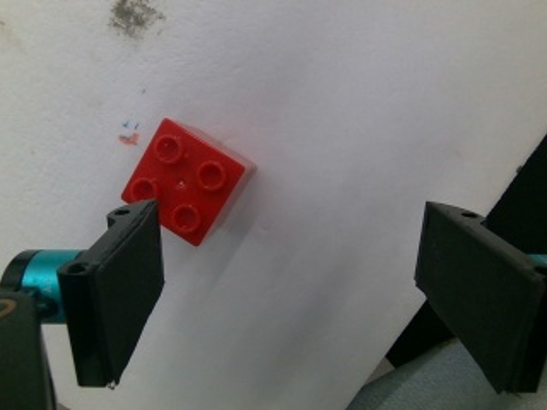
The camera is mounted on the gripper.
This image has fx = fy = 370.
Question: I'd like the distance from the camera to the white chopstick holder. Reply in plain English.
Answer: I can't see the white chopstick holder here.

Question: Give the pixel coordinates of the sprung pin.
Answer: No sprung pin in view, so I can't say.

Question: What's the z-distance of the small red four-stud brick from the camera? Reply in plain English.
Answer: Seen from the camera, the small red four-stud brick lies at a depth of 118 millimeters.

